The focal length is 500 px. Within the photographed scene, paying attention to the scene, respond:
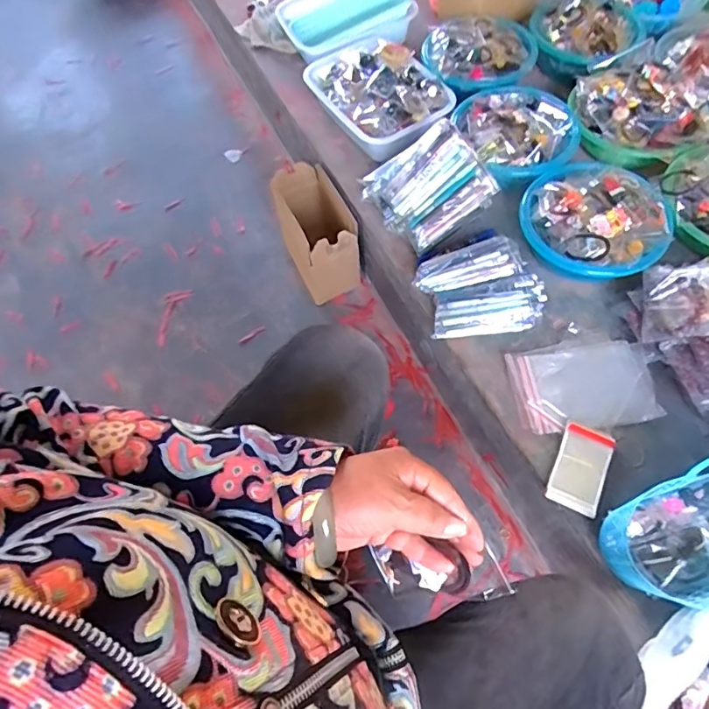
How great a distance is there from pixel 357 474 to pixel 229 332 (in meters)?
0.78

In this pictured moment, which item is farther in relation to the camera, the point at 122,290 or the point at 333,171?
the point at 122,290

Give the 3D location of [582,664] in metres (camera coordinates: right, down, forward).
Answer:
(0.192, 0.262, 0.420)

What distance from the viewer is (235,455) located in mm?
313

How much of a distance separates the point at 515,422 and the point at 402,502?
1.522ft

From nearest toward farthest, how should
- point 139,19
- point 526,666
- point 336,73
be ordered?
point 526,666 < point 336,73 < point 139,19

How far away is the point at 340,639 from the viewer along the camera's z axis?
284mm

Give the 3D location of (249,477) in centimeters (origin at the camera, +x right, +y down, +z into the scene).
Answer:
(-6.5, 7.5, 30.4)

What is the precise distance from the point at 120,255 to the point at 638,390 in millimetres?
1084

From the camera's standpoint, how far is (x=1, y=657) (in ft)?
0.42

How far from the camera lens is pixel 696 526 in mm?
560

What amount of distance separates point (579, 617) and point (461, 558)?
0.19 metres

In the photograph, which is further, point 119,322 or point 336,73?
point 119,322

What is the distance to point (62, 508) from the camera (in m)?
0.23

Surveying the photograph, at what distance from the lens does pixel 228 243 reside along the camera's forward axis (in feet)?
3.83

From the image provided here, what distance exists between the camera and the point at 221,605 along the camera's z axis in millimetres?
226

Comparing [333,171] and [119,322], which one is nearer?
[333,171]

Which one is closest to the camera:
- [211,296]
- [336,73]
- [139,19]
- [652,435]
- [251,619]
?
[251,619]

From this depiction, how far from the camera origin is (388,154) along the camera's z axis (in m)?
0.94

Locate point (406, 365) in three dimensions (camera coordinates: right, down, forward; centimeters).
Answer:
(10.3, 2.2, 97.9)

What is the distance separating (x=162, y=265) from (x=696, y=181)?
3.413 ft

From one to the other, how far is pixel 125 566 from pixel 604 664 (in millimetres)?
419

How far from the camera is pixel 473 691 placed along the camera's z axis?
1.321 feet
